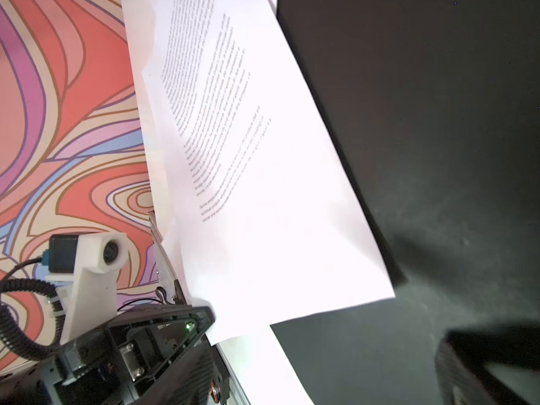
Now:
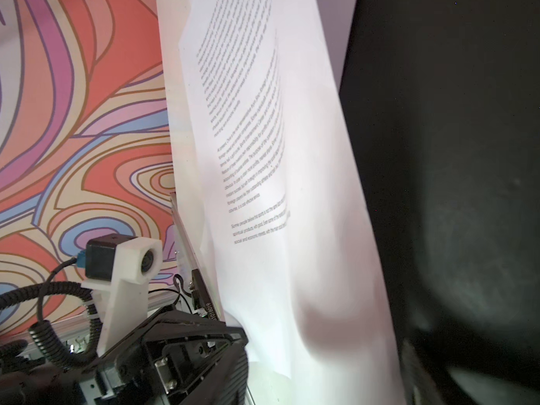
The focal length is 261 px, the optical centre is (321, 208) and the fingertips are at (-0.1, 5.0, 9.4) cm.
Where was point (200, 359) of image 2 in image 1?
[169, 349]
